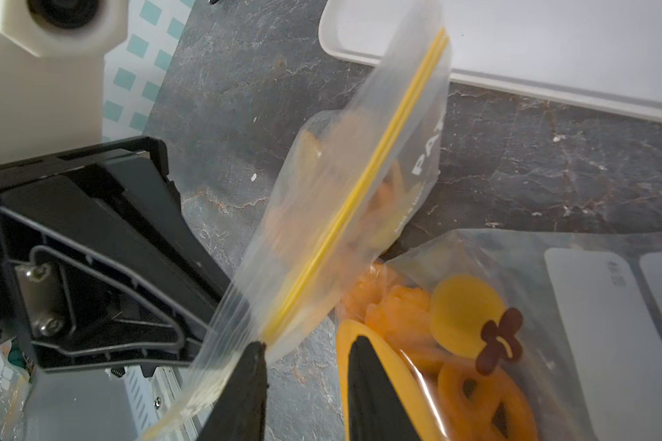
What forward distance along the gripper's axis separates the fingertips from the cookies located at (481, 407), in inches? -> Roughly 0.5in.
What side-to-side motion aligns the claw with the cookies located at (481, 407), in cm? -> 6.8cm to the right.
